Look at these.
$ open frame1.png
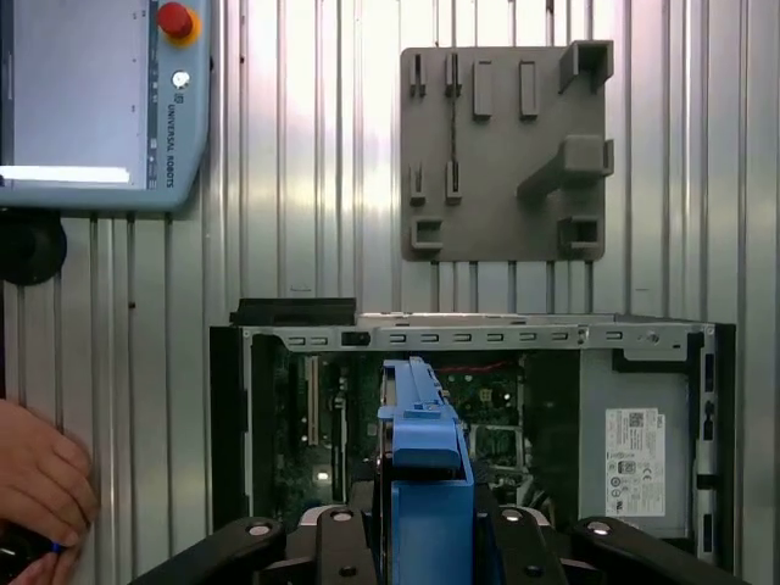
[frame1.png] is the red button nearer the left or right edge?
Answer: left
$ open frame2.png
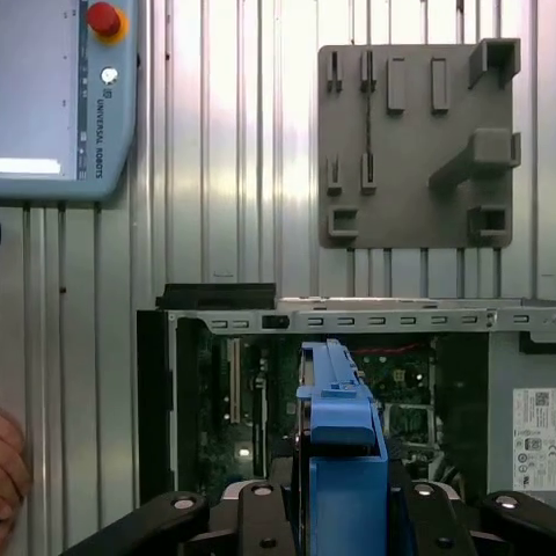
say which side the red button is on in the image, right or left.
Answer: left
